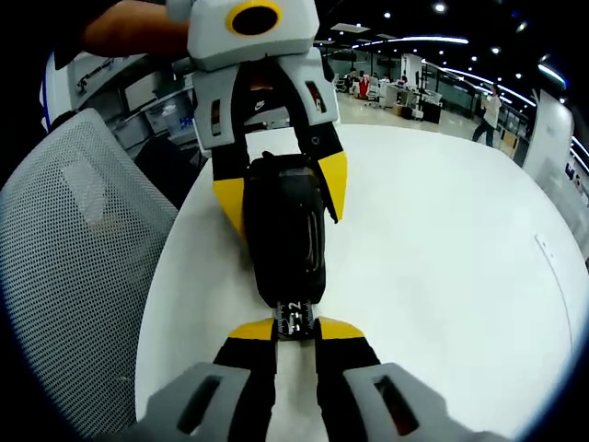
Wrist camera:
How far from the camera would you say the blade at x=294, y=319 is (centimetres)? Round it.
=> ~11 centimetres
